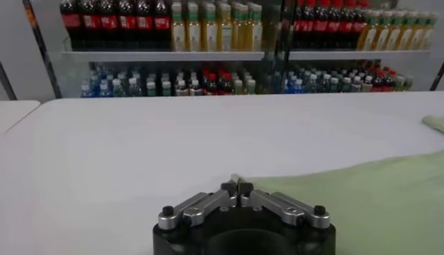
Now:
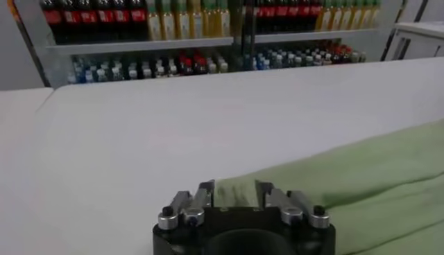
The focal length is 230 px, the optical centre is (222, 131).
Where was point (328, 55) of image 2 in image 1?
[368, 78]
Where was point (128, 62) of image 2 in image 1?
[147, 73]
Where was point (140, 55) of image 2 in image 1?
[161, 65]
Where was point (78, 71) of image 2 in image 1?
[94, 79]
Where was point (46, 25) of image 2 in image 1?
[64, 30]
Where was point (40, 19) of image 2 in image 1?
[58, 22]
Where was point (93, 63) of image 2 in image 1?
[110, 72]
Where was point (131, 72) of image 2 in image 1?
[149, 84]
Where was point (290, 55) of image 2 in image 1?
[325, 75]
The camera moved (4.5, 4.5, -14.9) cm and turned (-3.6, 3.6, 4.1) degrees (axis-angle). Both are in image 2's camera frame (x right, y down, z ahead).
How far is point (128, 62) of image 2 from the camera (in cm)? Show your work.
In image 1: (147, 73)
Lens distortion: small
Without the rotation = (147, 73) rotated by (3.6, -3.6, -4.1) degrees = (124, 62)
Parallax in x = 124 - 128 = -4 px, too small to triangulate
Depth by eye ~ 133.3 cm
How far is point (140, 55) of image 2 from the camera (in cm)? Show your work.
In image 1: (161, 65)
Lens distortion: small
Without the rotation = (161, 65) rotated by (3.6, -3.6, -4.1) degrees = (139, 53)
Parallax in y = 53 - 55 = -2 px, too small to triangulate
Depth by eye ~ 139.5 cm
